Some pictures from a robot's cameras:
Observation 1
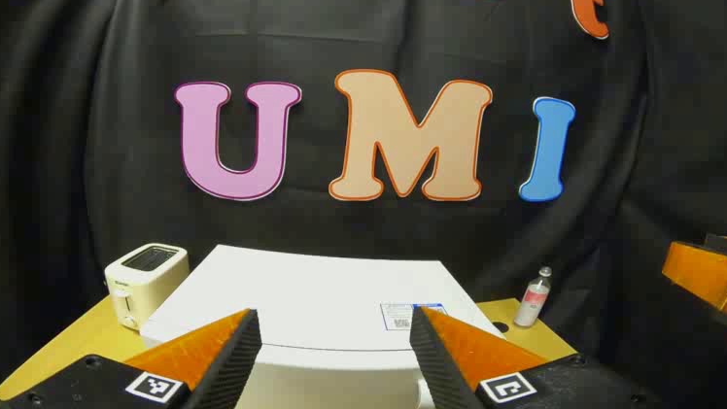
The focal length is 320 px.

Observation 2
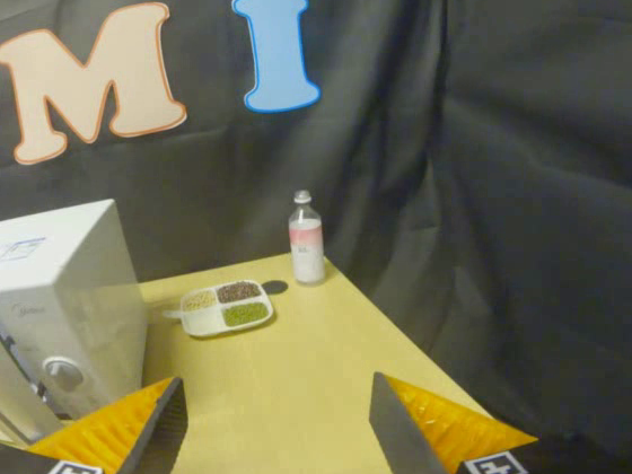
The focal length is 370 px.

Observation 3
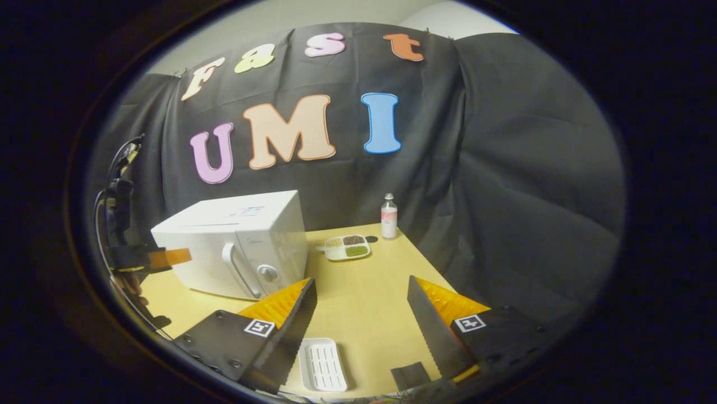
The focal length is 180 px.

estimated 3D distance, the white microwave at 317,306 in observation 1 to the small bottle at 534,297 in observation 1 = 525 mm.
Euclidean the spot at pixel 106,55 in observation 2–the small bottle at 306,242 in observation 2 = 558 mm.
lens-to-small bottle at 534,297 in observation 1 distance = 605 mm.
